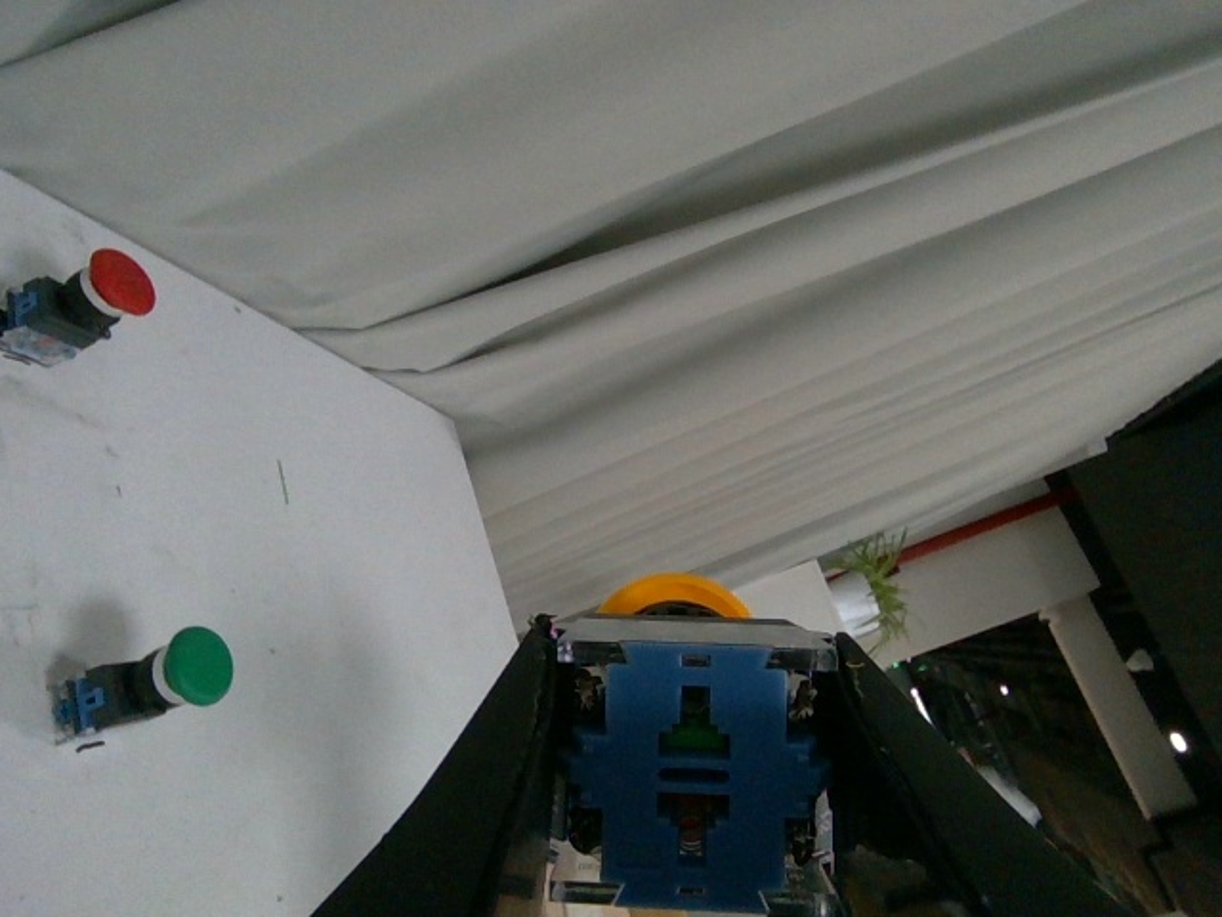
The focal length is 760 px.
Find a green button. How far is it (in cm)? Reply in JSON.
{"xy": [197, 654], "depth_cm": 34.9}
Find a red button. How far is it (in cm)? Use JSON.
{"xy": [121, 281], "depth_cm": 39.5}
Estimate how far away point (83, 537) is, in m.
0.40
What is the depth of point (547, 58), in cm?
46.9
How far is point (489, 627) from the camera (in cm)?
86.9
